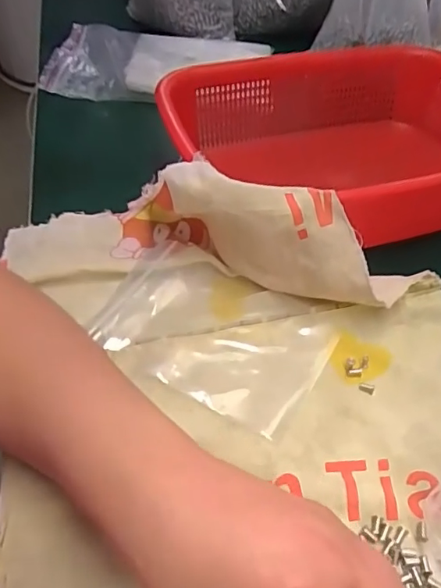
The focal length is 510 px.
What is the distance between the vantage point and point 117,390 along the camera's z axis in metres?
0.240

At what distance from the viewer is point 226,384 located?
31.3 cm

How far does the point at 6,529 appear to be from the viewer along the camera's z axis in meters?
0.255

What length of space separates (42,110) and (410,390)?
0.507 meters

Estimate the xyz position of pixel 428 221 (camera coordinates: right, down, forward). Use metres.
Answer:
(0.161, -0.055, 0.385)

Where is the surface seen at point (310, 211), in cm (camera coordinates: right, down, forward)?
(5.6, -5.0, 31.3)

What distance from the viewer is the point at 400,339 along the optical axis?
0.335 meters

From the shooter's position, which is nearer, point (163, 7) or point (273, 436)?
point (273, 436)

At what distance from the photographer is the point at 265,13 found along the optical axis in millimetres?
679

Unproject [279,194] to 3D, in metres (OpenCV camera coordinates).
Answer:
(0.037, -0.060, 0.315)

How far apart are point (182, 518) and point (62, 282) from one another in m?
0.226

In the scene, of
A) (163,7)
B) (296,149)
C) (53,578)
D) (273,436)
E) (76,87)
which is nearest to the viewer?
(53,578)

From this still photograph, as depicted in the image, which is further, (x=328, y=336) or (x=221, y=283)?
(x=221, y=283)

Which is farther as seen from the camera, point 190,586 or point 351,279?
point 351,279

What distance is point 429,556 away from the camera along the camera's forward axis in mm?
236

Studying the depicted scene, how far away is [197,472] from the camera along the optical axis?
20.9 centimetres

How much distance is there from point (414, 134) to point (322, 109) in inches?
3.94

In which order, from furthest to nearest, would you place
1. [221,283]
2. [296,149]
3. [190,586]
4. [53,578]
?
[296,149] → [221,283] → [53,578] → [190,586]

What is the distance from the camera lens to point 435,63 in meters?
0.485

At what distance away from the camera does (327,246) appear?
311mm

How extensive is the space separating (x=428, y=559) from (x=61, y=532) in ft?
0.595

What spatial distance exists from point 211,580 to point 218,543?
0.012 m

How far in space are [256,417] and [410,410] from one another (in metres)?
0.093
